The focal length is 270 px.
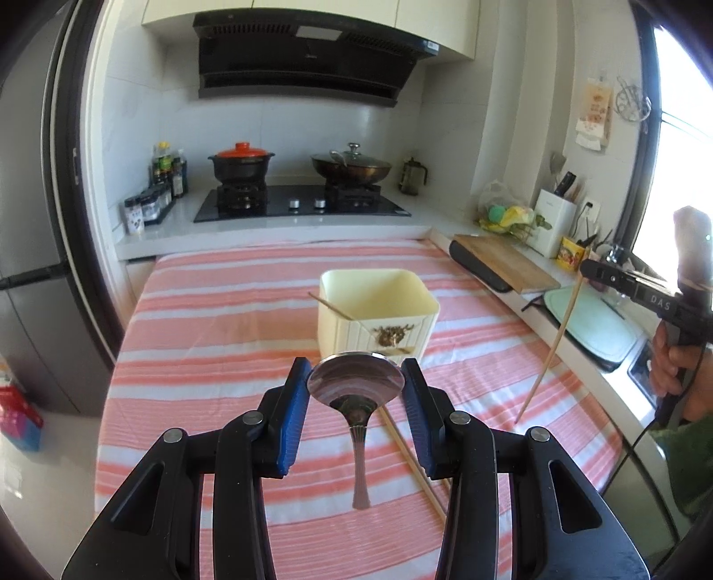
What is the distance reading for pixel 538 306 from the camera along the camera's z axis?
0.54 meters

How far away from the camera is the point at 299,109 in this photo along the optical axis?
101.7 centimetres

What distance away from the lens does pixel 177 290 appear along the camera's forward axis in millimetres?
520

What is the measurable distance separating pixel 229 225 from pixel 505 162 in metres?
1.09

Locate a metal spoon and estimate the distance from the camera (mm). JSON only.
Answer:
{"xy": [356, 383], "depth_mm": 103}

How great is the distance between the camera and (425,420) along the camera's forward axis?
7.8 cm

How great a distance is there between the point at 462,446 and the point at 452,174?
121.1 centimetres

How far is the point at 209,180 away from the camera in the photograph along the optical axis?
1047 mm

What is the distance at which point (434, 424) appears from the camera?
0.07 metres

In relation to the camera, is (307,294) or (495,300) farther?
(495,300)

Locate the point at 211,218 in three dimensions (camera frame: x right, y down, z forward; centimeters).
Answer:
(-43.7, -23.5, 73.8)

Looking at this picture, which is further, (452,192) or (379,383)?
(452,192)

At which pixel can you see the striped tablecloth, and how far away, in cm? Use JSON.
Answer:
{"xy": [222, 338], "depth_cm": 43.4}

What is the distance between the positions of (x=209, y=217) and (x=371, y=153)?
86.7 centimetres

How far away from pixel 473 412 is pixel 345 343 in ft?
0.77

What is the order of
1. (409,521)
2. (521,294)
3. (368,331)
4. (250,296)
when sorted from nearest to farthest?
(409,521) < (368,331) < (250,296) < (521,294)

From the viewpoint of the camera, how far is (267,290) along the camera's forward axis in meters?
0.57

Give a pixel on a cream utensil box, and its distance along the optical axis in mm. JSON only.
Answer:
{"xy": [379, 308], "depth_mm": 480}

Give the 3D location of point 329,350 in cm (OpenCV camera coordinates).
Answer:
(-3.4, 7.8, 38.4)

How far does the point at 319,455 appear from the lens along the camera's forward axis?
30.0cm
